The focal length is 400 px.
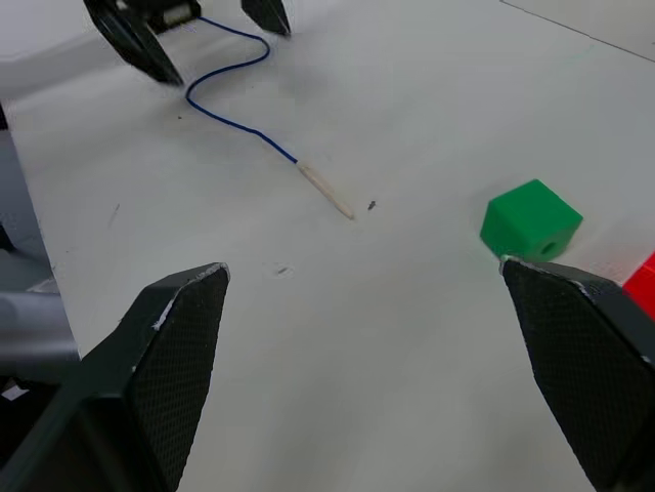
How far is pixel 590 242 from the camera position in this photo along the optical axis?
0.191 m

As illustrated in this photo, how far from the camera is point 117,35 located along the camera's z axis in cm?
22.0

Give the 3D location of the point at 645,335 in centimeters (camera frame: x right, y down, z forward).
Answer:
(5.0, 1.5, 6.2)

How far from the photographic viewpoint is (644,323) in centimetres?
6.4

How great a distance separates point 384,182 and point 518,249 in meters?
0.083

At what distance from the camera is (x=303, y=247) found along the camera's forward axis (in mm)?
207

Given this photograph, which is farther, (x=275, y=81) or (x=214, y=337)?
(x=275, y=81)

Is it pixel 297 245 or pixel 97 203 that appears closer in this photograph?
pixel 297 245

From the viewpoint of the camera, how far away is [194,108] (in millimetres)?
299

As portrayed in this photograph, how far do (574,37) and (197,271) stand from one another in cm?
35.2

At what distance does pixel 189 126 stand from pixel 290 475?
24.7cm

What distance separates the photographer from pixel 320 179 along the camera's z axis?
0.774 ft

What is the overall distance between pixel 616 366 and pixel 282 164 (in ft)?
0.690

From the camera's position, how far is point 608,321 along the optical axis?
65mm

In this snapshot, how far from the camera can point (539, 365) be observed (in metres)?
0.086

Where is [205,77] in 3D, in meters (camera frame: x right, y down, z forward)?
(-0.099, -0.133, 0.322)

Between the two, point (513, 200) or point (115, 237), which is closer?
point (513, 200)

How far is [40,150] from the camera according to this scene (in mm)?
294

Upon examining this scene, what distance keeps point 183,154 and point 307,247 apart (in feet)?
0.402

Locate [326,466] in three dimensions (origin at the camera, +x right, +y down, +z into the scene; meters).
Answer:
(0.000, 0.064, 0.113)

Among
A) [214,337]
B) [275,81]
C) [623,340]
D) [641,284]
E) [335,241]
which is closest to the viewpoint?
[623,340]

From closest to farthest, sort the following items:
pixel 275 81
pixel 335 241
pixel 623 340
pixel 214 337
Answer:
pixel 623 340 < pixel 214 337 < pixel 335 241 < pixel 275 81

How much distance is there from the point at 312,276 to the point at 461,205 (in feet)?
0.291
